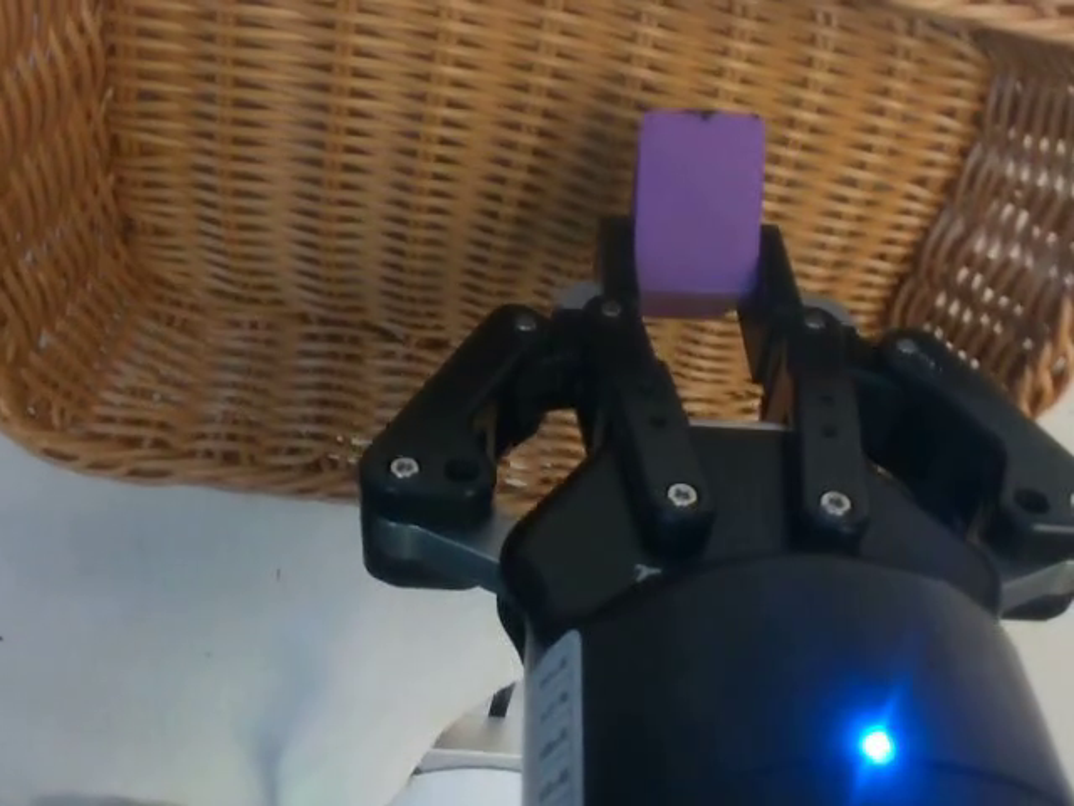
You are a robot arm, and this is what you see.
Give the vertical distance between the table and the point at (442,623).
0.000m
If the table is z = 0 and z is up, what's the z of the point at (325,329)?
0.017m
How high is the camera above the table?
0.285m
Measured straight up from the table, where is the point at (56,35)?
0.034m
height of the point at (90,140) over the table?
0.025m
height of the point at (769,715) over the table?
0.224m
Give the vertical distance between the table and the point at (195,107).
0.019m
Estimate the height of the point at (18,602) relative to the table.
0.000m
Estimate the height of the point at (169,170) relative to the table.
0.019m
